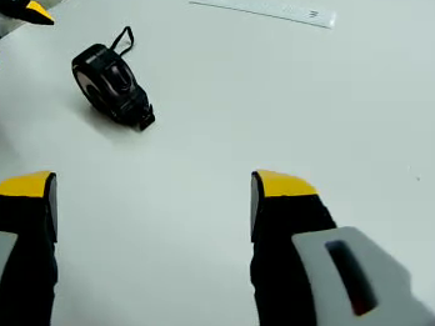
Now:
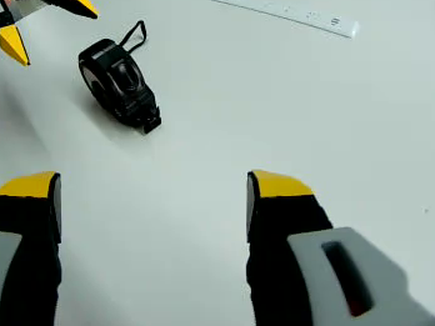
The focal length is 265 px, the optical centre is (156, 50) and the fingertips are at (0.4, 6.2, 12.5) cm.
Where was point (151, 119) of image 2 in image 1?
[146, 117]
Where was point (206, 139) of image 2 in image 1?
[199, 133]
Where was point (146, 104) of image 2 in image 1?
[140, 102]
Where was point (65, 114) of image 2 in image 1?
[61, 119]
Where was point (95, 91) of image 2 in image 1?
[90, 95]
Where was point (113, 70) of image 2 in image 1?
[106, 72]
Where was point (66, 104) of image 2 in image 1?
[62, 109]
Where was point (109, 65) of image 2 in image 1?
[102, 68]
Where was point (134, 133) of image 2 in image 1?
[130, 131]
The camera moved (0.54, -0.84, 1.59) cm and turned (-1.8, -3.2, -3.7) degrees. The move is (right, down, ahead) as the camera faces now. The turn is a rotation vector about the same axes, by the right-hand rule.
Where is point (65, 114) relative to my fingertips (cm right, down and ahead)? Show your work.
Match in image 1: (61, 119)
Lens distortion: too large to triangulate
Estimated depth ≈ 32.8 cm
Right of the camera ≈ -12.0 cm
Down from the camera ≈ 8.5 cm
From the fingertips = (right, down, depth) - fingertips = (-12.0, 8.5, 32.8) - (0.4, 6.2, 12.5) = (-12.4, 2.3, 20.3) cm
Between the fingers? no
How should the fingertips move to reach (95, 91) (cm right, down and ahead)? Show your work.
Match in image 1: (90, 95)
Lens distortion: small
With the camera's turn undone = (90, 95) rotated by (1.8, 3.2, 3.7) degrees = (103, 82)
Disparity in y = 82 - 91 = -9 px, too small to triangulate
Estimated depth ≈ 30.6 cm
Right of the camera ≈ -7.2 cm
Down from the camera ≈ 5.0 cm
From the fingertips = (right, down, depth) - fingertips = (-7.2, 5.0, 30.6) - (0.4, 6.2, 12.5) = (-7.6, -1.2, 18.1) cm
Between the fingers? no
